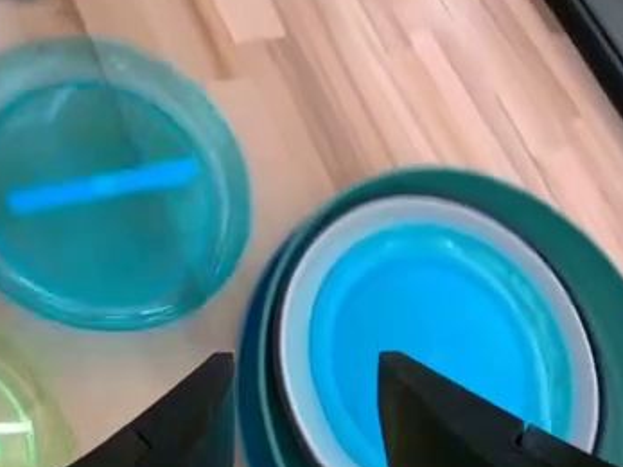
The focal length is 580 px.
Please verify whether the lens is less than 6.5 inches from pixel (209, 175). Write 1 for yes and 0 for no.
0
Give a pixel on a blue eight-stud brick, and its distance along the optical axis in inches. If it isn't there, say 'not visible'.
not visible
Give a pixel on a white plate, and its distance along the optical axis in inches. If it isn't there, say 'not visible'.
(309, 308), 12 inches
